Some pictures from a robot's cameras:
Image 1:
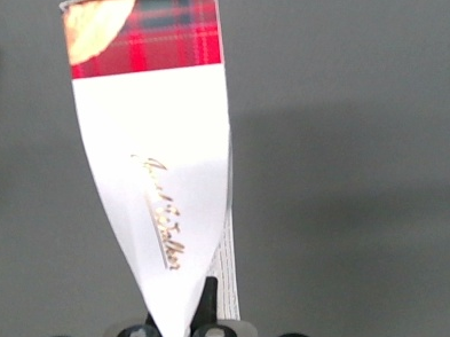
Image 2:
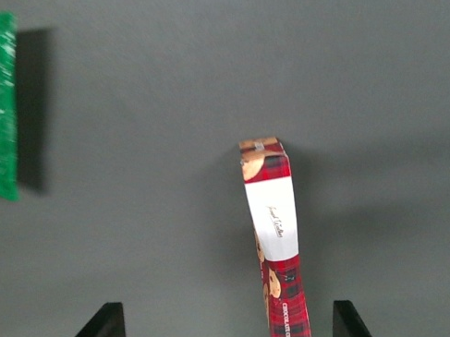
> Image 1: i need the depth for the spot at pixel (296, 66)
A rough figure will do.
Approximately 15 inches
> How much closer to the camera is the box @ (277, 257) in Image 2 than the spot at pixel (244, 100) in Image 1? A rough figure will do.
3 inches
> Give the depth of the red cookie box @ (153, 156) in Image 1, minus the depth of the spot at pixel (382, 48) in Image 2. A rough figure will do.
-9 inches
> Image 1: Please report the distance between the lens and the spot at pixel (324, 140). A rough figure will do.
Approximately 15 inches
